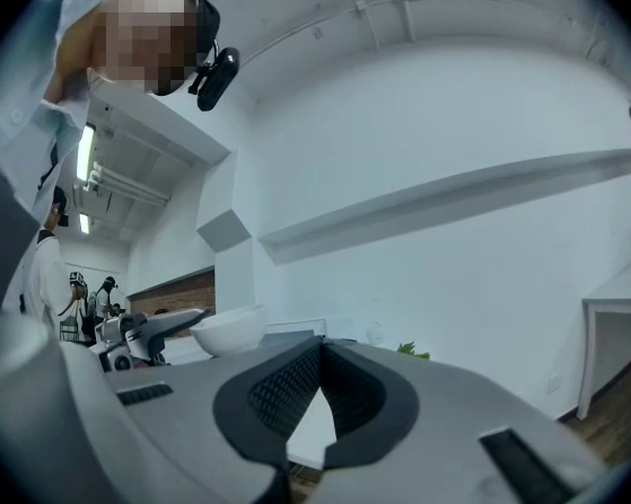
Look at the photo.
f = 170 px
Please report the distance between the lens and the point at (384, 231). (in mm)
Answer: Close to 804 mm.
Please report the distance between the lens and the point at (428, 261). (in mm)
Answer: Close to 688 mm.
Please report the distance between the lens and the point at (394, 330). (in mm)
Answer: Close to 697 mm.
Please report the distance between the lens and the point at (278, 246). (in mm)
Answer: Close to 1078 mm.
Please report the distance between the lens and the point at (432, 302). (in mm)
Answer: Close to 647 mm.
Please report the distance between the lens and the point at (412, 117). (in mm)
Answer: Close to 680 mm.
